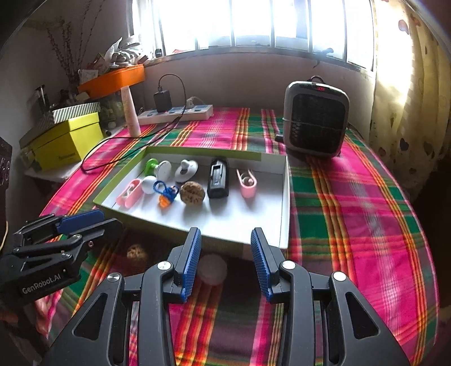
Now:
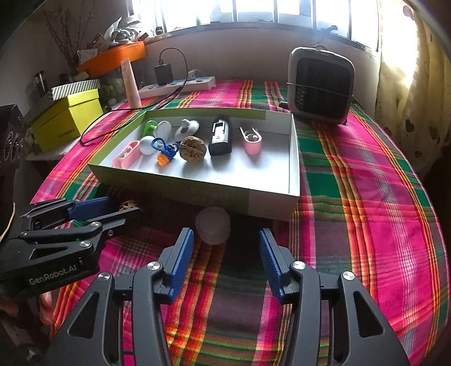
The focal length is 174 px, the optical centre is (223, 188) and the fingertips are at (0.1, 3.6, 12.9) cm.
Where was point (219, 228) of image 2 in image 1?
[217, 273]
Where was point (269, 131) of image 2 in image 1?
[264, 171]
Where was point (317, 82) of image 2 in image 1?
[311, 117]
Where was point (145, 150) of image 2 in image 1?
[147, 190]
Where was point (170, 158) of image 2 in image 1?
[171, 200]
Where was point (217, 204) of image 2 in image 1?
[215, 250]
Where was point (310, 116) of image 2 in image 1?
[304, 152]
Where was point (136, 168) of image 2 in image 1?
[139, 209]
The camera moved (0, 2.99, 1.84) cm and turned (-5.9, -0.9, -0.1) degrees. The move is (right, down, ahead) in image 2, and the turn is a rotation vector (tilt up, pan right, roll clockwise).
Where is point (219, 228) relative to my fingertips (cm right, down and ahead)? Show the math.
Match in image 1: (217, 273)
Lens distortion: too large to triangulate
Depth ≈ 12.8 cm
Right of the camera = (x - centre x) · depth / focal length = (219 - 223) · 12.8 / 174 = -0.3 cm
Down from the camera = (y - centre y) · depth / focal length = (228 - 188) · 12.8 / 174 = 2.9 cm
From the fingertips = (right, down, depth) - fingertips = (-0.3, 2.9, 12.8) - (0.1, 3.6, 12.9) = (-0.4, -0.7, -0.1) cm
Between the fingers? yes
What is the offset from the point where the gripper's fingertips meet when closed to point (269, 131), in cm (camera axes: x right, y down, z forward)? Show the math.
Match in image 1: (264, 171)
Lens distortion: too large to triangulate
Depth ≈ 23.5 cm
Right of the camera ≈ 6.5 cm
Down from the camera ≈ -8.3 cm
From the fingertips = (right, down, depth) - fingertips = (6.5, -8.3, 23.5) - (0.1, 3.6, 12.9) = (6.4, -11.9, 10.6) cm
Between the fingers? no
